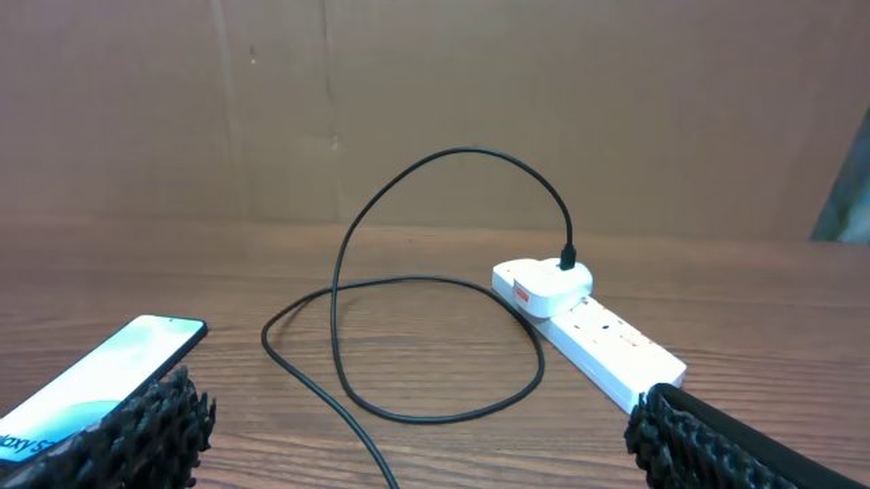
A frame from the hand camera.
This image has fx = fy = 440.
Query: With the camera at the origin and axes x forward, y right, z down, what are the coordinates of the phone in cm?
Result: (37.3, -24.7, 9.4)
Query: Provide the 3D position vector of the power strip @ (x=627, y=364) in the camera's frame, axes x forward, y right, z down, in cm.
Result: (33.6, 15.0, 9.3)
